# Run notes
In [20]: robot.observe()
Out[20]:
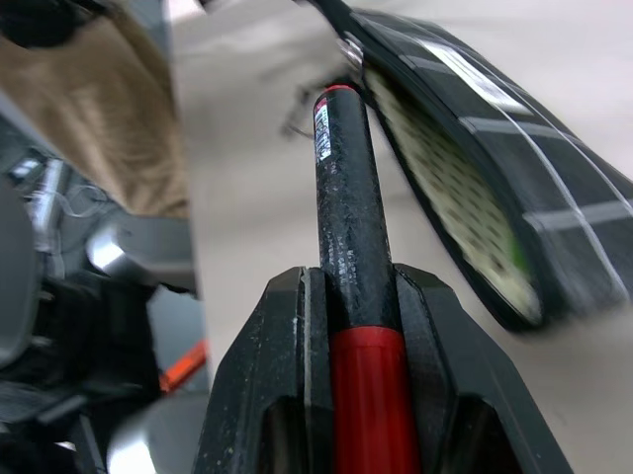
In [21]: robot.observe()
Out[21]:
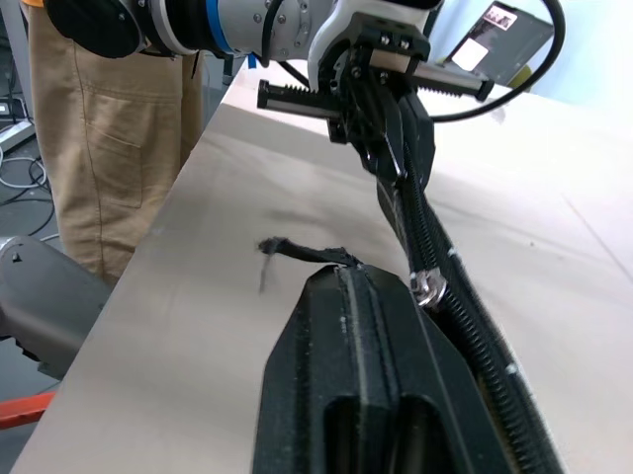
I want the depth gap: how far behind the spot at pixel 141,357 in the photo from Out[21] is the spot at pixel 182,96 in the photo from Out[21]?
about 482 millimetres
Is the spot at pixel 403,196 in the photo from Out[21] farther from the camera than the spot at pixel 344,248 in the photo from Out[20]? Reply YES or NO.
YES
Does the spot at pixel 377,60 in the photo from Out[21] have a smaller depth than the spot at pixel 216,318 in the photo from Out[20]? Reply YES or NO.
YES
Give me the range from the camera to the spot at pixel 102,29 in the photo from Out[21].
about 279 millimetres
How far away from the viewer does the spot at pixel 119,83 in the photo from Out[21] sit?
about 557 millimetres
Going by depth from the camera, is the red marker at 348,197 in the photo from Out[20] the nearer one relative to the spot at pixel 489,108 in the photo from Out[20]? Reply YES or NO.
YES
